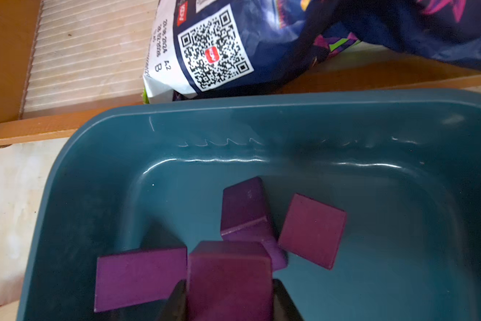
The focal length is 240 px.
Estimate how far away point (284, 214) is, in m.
0.161
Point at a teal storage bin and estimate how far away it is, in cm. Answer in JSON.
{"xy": [443, 298], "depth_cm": 13.1}
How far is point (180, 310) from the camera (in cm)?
7.9
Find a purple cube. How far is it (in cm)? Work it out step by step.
Location: (230, 274)
Edges: (187, 296), (272, 298)
Size in the image = √((272 − 187)² + (298 − 296)²) = 85 px
Actual size ≈ 2.8 cm
Depth = focal length × actual size / size in the image = 240 × 2.8 / 85 = 7.9 cm
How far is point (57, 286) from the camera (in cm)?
14.7
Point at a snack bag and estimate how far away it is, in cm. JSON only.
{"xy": [261, 10], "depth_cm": 10.9}
